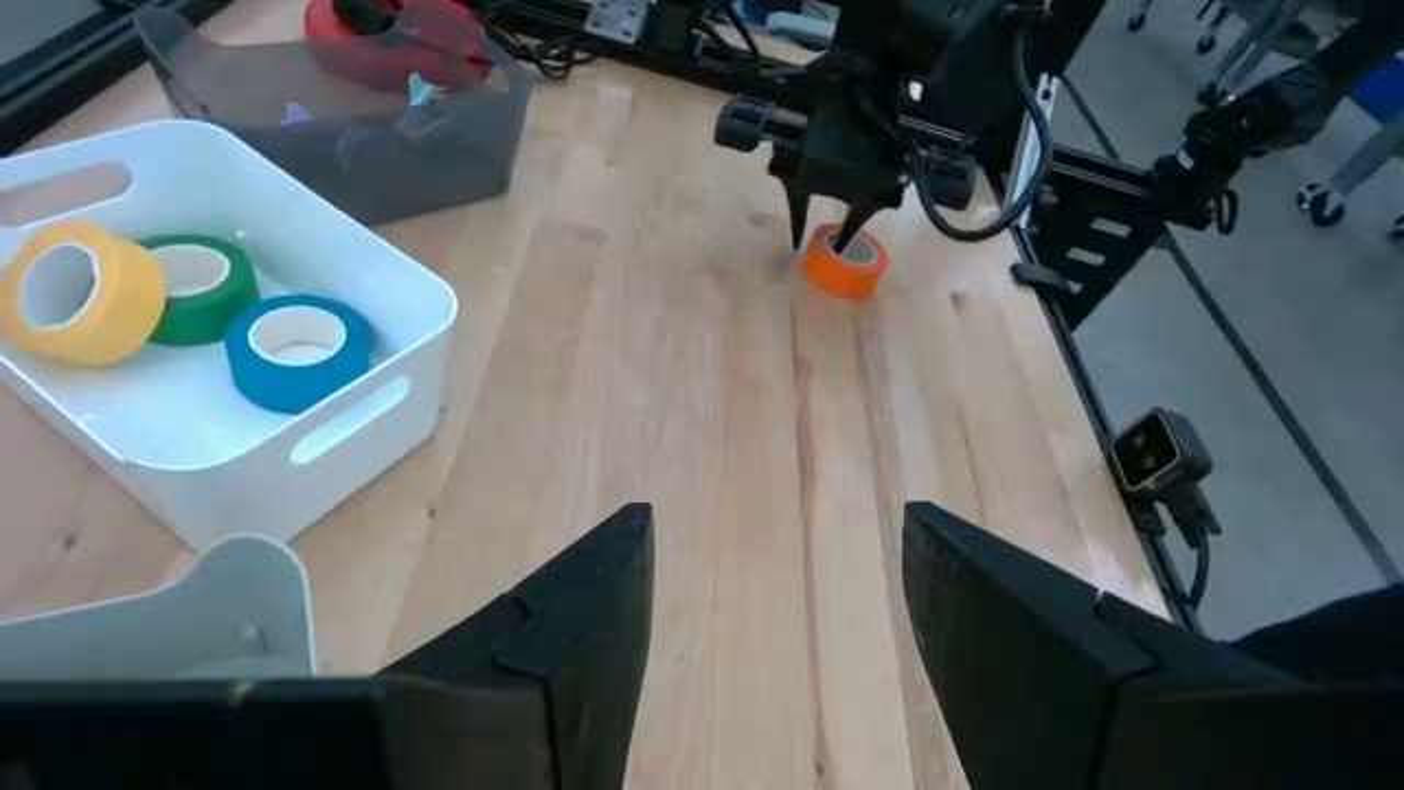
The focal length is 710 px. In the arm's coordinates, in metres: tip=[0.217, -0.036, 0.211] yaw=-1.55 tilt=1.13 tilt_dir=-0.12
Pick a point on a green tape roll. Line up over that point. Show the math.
Green tape roll: pixel (211, 286)
Where the gripper would land: below the picture
Offset right in the picture ≈ -0.215 m
Offset up in the picture ≈ 0.226 m
Picture right, in the arm's axes = (cos(yaw), sin(yaw)) = (cos(-1.55), sin(-1.55)) = (0.021, -1.000)
Picture up, in the arm's axes = (-sin(yaw), cos(yaw)) = (1.000, 0.021)
Move = offset right × picture right + offset up × picture up = -0.215 × (0.021, -1.000) + 0.226 × (1.000, 0.021) = (0.221, 0.220) m
Target = tip + move = (0.217, -0.036) + (0.221, 0.220) = (0.438, 0.184) m
Length of the move = √(0.221² + 0.220²) = 0.312 m
Already lined up (within 0.02 m)? 0.312 ≥ 0.02, so no
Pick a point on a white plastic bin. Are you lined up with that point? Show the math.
White plastic bin: pixel (231, 468)
Where the gripper would land: below the picture
Offset right in the picture ≈ -0.146 m
Offset up in the picture ≈ 0.097 m
Picture right, in the arm's axes = (cos(yaw), sin(yaw)) = (cos(-1.55), sin(-1.55)) = (0.021, -1.000)
Picture up, in the arm's axes = (-sin(yaw), cos(yaw)) = (1.000, 0.021)
Move = offset right × picture right + offset up × picture up = -0.146 × (0.021, -1.000) + 0.097 × (1.000, 0.021) = (0.094, 0.148) m
Target = tip + move = (0.217, -0.036) + (0.094, 0.148) = (0.311, 0.112) m
Length of the move = √(0.094² + 0.148²) = 0.175 m
Lined up (within 0.02 m)? 0.175 ≥ 0.02, so no
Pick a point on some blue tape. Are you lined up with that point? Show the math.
Blue tape: pixel (286, 387)
Where the gripper would land: below the picture
Offset right in the picture ≈ -0.162 m
Offset up in the picture ≈ 0.175 m
Picture right, in the arm's axes = (cos(yaw), sin(yaw)) = (cos(-1.55), sin(-1.55)) = (0.021, -1.000)
Picture up, in the arm's axes = (-sin(yaw), cos(yaw)) = (1.000, 0.021)
Move = offset right × picture right + offset up × picture up = -0.162 × (0.021, -1.000) + 0.175 × (1.000, 0.021) = (0.172, 0.166) m
Target = tip + move = (0.217, -0.036) + (0.172, 0.166) = (0.389, 0.130) m
Length of the move = √(0.172² + 0.166²) = 0.239 m
Lined up (within 0.02 m)? 0.239 ≥ 0.02, so no
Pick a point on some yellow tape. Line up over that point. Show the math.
Yellow tape: pixel (80, 281)
Where the gripper would land: below the picture
Offset right in the picture ≈ -0.261 m
Offset up in the picture ≈ 0.205 m
Picture right, in the arm's axes = (cos(yaw), sin(yaw)) = (cos(-1.55), sin(-1.55)) = (0.021, -1.000)
Picture up, in the arm's axes = (-sin(yaw), cos(yaw)) = (1.000, 0.021)
Move = offset right × picture right + offset up × picture up = -0.261 × (0.021, -1.000) + 0.205 × (1.000, 0.021) = (0.200, 0.265) m
Target = tip + move = (0.217, -0.036) + (0.200, 0.265) = (0.417, 0.229) m
Length of the move = √(0.200² + 0.265²) = 0.332 m
Already lined up (within 0.02 m)? 0.332 ≥ 0.02, so no
